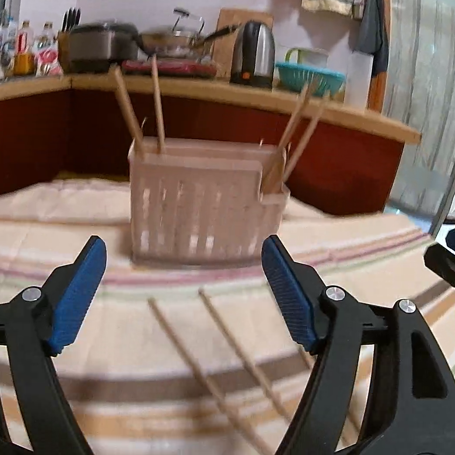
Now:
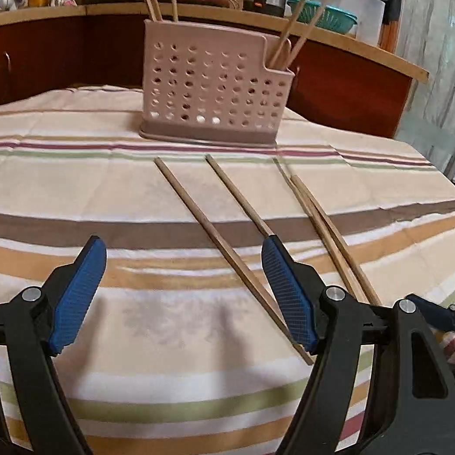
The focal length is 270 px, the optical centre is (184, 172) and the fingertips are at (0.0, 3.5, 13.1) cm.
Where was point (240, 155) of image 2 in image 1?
[234, 282]
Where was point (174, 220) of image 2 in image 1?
[171, 374]
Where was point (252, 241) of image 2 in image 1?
[244, 385]
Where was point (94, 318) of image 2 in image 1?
out of view
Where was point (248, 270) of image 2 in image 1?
[240, 416]
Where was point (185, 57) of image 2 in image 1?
[173, 194]
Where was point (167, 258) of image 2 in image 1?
[167, 412]
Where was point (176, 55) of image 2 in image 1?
[163, 192]
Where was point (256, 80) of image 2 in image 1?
[250, 209]
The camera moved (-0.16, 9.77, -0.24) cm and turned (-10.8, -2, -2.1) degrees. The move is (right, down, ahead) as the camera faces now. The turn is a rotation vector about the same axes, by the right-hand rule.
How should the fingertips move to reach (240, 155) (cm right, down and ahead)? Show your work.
Same point in image 1: (234, 282)
Lens distortion: too large to triangulate
Estimated depth ≈ 32.5 cm
Right of the camera = (x - centre x) × depth / focal length = (240 - 184) × 32.5 / 270 = 6.7 cm
Down from the camera = (y - centre y) × depth / focal length = (155 - 172) × 32.5 / 270 = -2.0 cm
Offset = (right, down, depth) - fingertips = (6.7, -2.0, 32.5) - (0.0, 3.5, 13.1) = (6.7, -5.5, 19.4) cm
If I closed now, would that point be between the fingertips? no
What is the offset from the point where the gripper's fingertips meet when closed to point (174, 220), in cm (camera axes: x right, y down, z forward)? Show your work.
Same point in image 1: (171, 374)
Lens distortion: too large to triangulate
Estimated depth ≈ 22.1 cm
Right of the camera = (x - centre x) × depth / focal length = (174 - 184) × 22.1 / 270 = -0.8 cm
Down from the camera = (y - centre y) × depth / focal length = (220 - 172) × 22.1 / 270 = 3.9 cm
Offset = (right, down, depth) - fingertips = (-0.8, 3.9, 22.1) - (0.0, 3.5, 13.1) = (-0.8, 0.4, 9.0) cm
If I closed now, would that point be between the fingertips? no
